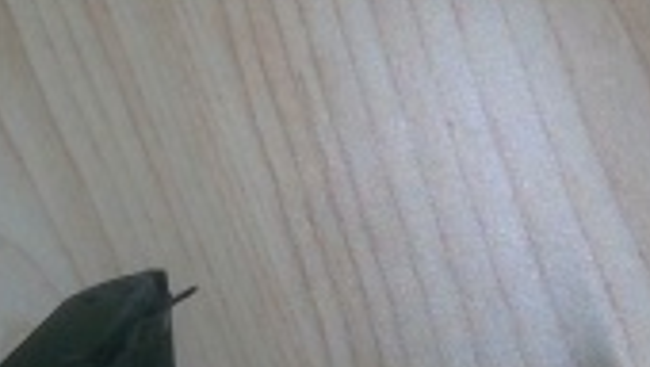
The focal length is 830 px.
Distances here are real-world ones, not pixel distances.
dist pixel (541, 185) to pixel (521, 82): 0.8 inches
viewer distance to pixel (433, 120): 5.7 inches
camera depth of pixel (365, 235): 5.5 inches
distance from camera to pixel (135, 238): 5.5 inches
